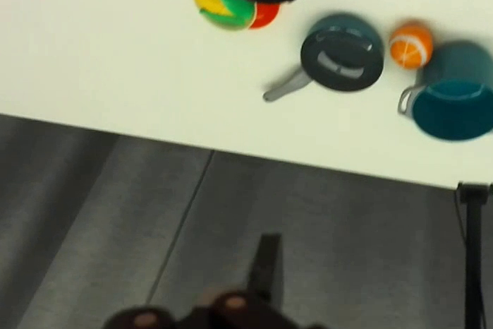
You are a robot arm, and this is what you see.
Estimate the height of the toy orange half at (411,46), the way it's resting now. I'd say 3.8 centimeters.
